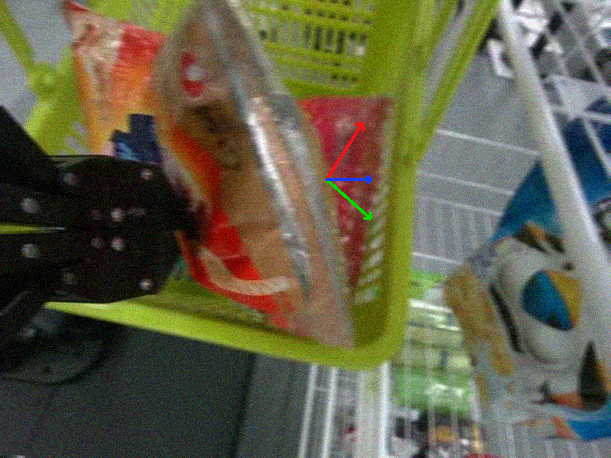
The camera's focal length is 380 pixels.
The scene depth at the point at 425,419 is 58.0 cm.
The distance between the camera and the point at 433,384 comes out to 60.4 cm.
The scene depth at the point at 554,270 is 33.1 cm.
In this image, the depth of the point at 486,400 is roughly 39.3 cm.
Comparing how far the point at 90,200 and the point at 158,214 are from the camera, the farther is the point at 158,214.
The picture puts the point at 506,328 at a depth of 35.7 cm.
